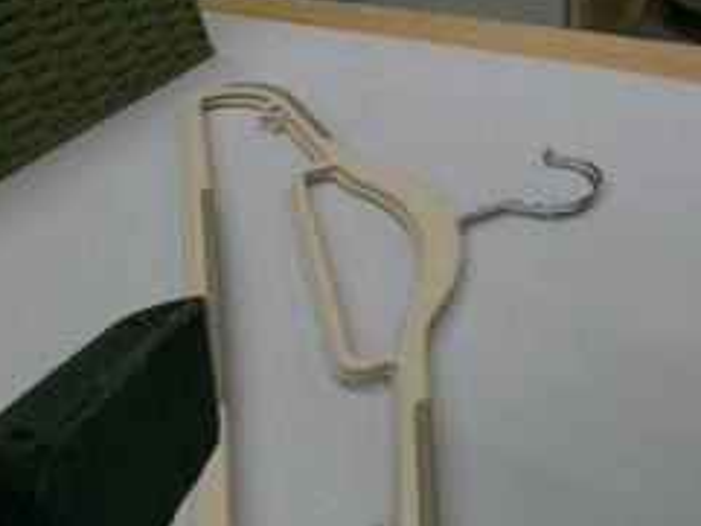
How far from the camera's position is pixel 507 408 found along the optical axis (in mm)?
226

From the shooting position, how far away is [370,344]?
265mm

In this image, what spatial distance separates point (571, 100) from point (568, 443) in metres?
0.240

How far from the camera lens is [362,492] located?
215 millimetres

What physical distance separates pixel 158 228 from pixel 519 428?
229mm

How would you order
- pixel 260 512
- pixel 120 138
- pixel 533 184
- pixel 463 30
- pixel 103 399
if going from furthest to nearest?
1. pixel 463 30
2. pixel 120 138
3. pixel 533 184
4. pixel 260 512
5. pixel 103 399

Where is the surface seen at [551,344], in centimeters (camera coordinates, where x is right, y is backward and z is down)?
(8.0, -24.3, 3.3)

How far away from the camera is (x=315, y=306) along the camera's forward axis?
0.949ft

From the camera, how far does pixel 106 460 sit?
0.229 feet

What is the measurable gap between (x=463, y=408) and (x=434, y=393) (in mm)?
13

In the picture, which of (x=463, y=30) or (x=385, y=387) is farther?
(x=463, y=30)

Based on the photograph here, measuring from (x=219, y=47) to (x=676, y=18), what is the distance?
1.707 meters

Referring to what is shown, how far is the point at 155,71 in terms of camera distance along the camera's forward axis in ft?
1.618

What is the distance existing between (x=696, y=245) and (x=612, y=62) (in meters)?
0.230

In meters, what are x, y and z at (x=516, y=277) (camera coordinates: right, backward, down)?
(0.074, -0.275, 0.006)

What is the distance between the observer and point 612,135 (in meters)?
0.340

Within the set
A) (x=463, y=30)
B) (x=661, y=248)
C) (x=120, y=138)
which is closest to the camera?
(x=661, y=248)

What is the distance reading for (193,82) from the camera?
0.496 m

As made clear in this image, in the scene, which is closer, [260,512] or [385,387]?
[260,512]

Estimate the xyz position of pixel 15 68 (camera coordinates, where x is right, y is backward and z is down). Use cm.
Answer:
(-20.2, -42.3, -11.9)

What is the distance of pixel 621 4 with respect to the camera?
1640mm

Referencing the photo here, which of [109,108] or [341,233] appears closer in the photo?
[341,233]

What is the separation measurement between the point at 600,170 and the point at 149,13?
1.114 ft
